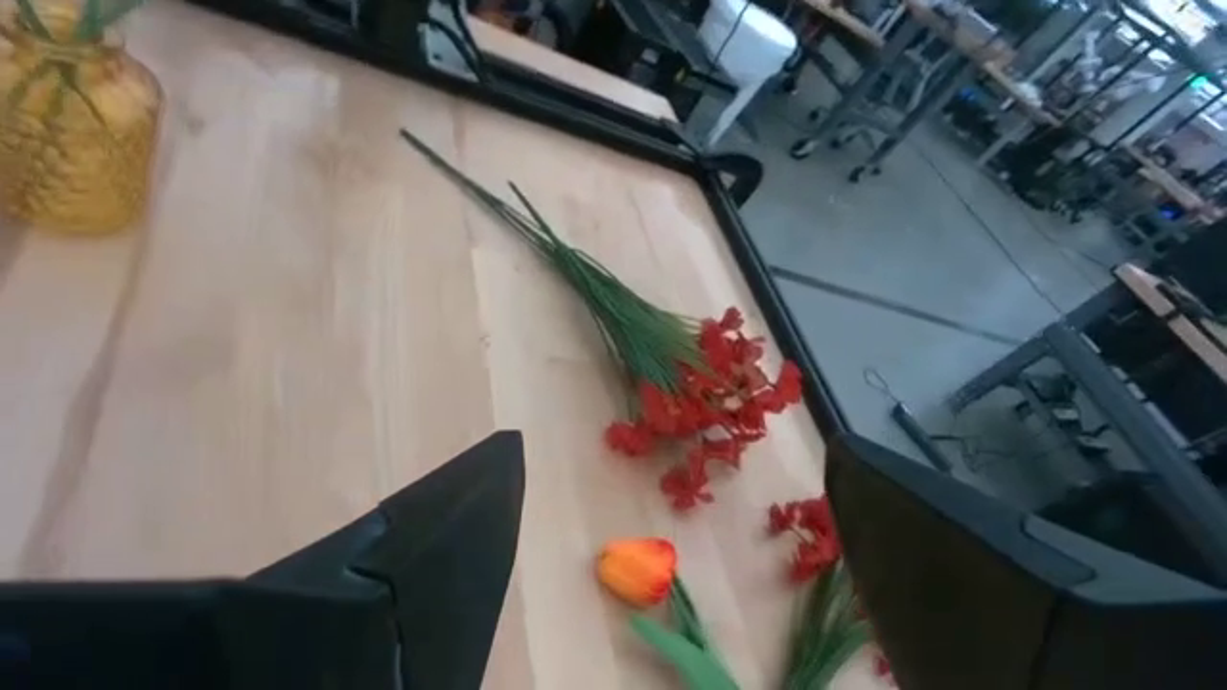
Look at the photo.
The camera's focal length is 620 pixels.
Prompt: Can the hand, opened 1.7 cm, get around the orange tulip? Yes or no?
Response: No

